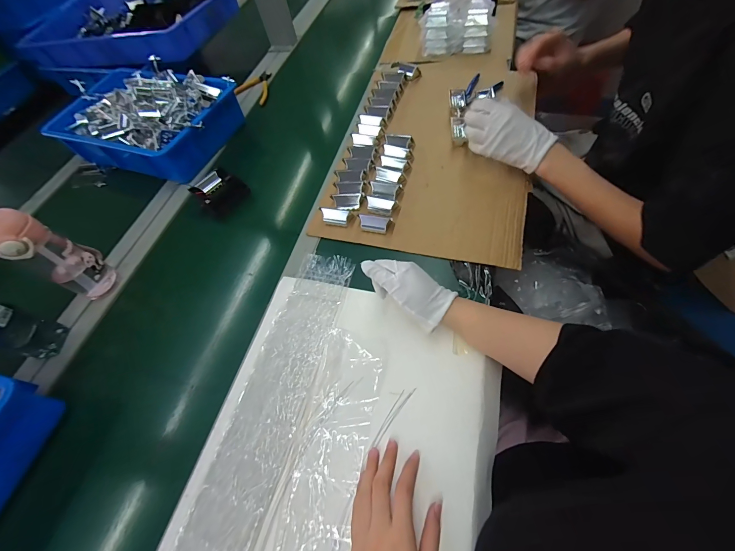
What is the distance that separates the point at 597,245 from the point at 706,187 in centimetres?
25.5

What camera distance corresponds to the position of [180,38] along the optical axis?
867 mm

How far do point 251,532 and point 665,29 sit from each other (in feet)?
3.155

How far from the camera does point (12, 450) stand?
45.9 centimetres

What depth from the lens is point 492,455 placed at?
383 millimetres

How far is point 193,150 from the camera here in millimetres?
703

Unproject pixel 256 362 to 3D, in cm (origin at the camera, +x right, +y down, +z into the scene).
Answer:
(-16.4, 12.9, 45.9)

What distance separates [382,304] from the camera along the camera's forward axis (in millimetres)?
488

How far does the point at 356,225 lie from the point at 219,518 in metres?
0.451

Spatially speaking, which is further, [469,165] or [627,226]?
[469,165]

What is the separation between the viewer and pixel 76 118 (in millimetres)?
806

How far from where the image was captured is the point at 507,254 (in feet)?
1.618

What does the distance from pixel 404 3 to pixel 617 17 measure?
83.5 centimetres

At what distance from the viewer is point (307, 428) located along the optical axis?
0.411 meters

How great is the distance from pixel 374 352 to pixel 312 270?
0.592ft

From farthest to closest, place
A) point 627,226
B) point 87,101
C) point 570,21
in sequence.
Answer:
point 570,21, point 87,101, point 627,226

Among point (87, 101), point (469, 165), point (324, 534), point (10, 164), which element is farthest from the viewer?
point (10, 164)

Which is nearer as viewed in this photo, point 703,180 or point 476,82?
point 703,180

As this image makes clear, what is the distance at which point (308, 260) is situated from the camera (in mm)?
546

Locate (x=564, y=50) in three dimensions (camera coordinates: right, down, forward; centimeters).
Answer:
(38.9, -44.5, 61.3)

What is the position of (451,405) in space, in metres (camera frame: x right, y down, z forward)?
(0.109, 0.169, 0.403)

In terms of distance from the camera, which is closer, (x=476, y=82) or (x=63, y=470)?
(x=63, y=470)

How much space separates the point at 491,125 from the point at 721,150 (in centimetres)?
28.4
